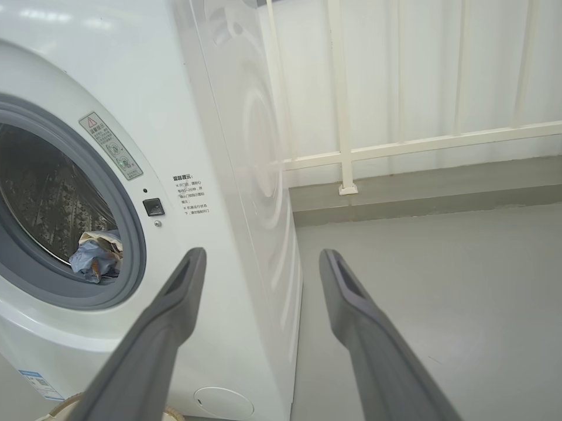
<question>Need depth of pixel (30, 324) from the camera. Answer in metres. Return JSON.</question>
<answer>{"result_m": 0.465}</answer>
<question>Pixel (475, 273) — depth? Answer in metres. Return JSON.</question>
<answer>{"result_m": 0.805}</answer>
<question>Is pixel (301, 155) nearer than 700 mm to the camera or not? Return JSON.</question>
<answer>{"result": false}</answer>
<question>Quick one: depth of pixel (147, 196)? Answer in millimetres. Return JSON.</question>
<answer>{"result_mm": 332}</answer>
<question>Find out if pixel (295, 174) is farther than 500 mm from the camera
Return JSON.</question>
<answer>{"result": true}</answer>
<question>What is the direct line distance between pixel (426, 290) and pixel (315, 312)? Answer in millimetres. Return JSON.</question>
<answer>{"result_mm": 298}</answer>
